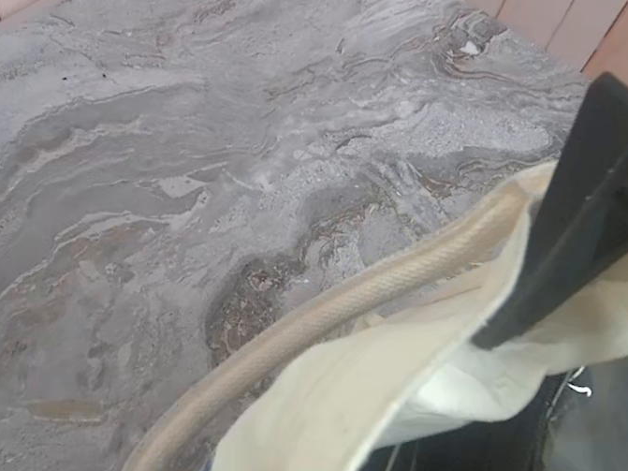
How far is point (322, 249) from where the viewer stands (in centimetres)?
48.5

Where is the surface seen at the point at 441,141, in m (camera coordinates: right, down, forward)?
(0.114, -0.079, 0.574)

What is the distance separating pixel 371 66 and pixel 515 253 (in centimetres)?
48.3

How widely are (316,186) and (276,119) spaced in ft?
0.236

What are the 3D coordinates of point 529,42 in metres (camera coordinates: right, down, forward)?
(0.227, -0.192, 0.676)

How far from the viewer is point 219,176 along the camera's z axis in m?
0.498

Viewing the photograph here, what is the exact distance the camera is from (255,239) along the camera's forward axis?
1.563 feet

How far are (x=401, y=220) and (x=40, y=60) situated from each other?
32.6 cm

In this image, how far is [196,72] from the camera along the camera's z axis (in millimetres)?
552

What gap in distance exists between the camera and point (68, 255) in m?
0.436

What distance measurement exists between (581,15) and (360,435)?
2.353 feet

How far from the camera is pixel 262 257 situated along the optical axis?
46.9 cm

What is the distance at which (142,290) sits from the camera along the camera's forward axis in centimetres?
43.5

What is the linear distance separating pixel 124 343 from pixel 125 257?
0.203ft

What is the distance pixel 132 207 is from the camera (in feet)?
1.533

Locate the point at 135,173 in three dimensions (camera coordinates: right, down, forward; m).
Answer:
(-0.139, -0.044, 0.482)

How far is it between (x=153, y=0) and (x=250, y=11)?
0.091 m

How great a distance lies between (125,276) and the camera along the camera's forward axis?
1.432 ft
